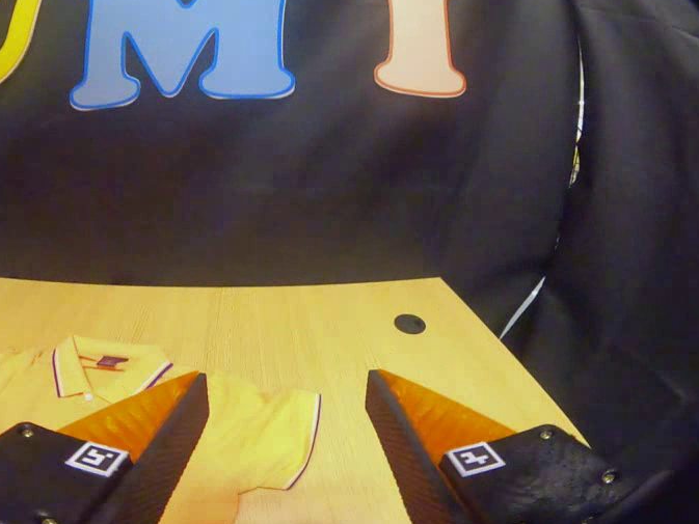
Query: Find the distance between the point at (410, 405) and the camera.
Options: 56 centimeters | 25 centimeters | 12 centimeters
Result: 12 centimeters
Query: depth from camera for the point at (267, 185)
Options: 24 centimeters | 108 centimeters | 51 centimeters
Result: 51 centimeters
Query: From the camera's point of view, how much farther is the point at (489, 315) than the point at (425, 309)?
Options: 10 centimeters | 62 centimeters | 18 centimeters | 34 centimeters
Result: 18 centimeters
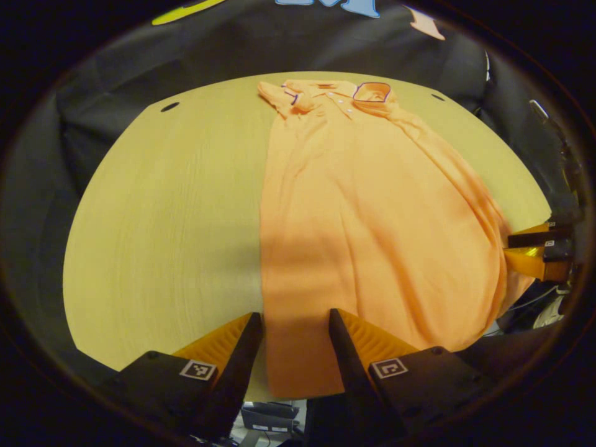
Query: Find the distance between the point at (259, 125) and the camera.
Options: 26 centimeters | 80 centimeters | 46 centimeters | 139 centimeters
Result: 26 centimeters
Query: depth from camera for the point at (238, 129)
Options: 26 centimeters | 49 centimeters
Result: 26 centimeters
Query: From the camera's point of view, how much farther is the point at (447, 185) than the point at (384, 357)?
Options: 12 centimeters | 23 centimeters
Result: 12 centimeters
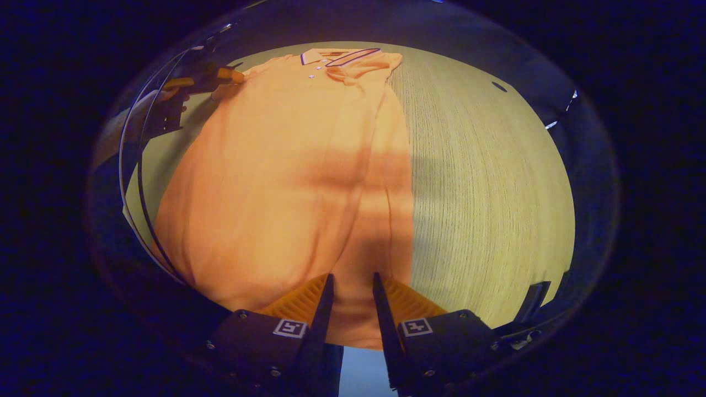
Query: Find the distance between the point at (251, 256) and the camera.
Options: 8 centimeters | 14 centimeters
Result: 14 centimeters
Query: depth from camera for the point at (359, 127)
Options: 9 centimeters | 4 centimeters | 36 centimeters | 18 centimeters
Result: 18 centimeters
